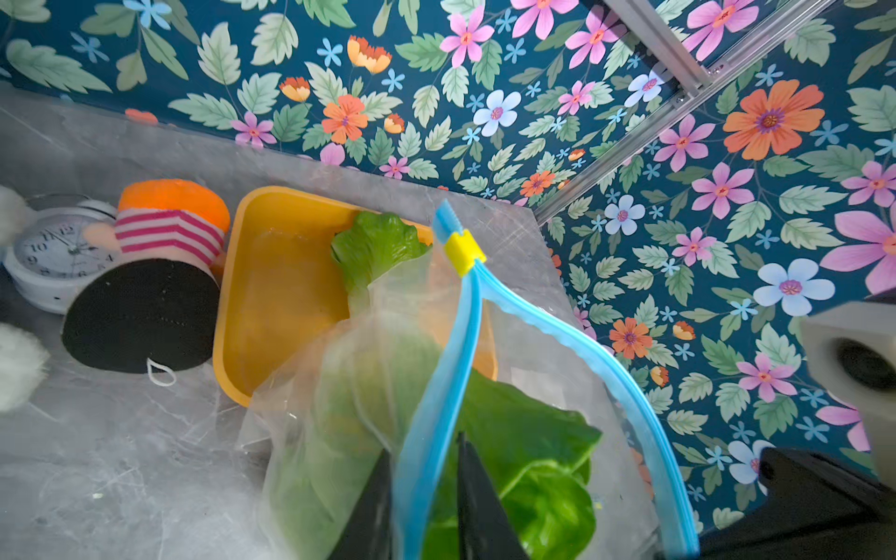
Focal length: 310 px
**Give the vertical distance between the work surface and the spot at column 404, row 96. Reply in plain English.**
It's 14.2 cm up.

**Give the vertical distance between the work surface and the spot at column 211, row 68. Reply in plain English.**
It's 8.5 cm up.

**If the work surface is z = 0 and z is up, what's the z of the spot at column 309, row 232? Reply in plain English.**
It's 1.5 cm up.

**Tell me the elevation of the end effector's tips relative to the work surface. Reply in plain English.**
The tips are 31.6 cm up.

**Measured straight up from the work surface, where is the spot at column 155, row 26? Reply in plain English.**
Its height is 11.1 cm.

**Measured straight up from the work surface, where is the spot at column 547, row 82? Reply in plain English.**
Its height is 25.8 cm.

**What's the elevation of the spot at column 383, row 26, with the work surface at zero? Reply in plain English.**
It's 21.4 cm up.

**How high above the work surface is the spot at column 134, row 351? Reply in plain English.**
Its height is 7.2 cm.

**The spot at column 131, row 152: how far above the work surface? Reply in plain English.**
Its height is 0.0 cm.

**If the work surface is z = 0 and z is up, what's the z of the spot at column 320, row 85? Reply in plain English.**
Its height is 11.2 cm.

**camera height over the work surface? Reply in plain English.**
The camera is at 40.7 cm.

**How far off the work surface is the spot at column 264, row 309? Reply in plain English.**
Its height is 0.0 cm.

